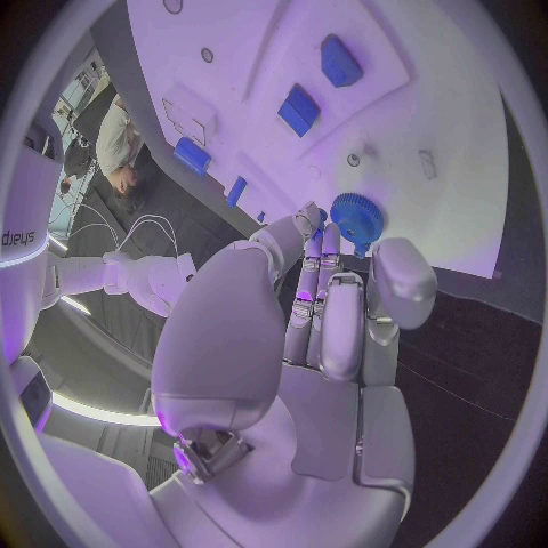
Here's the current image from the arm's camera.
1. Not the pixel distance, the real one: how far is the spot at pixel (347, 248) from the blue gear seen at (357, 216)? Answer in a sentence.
Going straight from the spot at pixel (347, 248) to the blue gear seen at (357, 216) covers 97 millimetres.
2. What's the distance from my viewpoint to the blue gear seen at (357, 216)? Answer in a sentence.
The camera is separated from the blue gear seen at (357, 216) by 134 millimetres.
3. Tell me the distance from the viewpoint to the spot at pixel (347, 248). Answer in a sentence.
The spot at pixel (347, 248) is at a depth of 225 millimetres.
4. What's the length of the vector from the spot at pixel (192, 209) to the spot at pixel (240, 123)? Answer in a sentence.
The real-world distance between the spot at pixel (192, 209) and the spot at pixel (240, 123) is approximately 1207 millimetres.
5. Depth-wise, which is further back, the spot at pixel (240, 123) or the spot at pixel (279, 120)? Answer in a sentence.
Of the spot at pixel (240, 123) and the spot at pixel (279, 120), the more remote from the camera is the spot at pixel (240, 123).
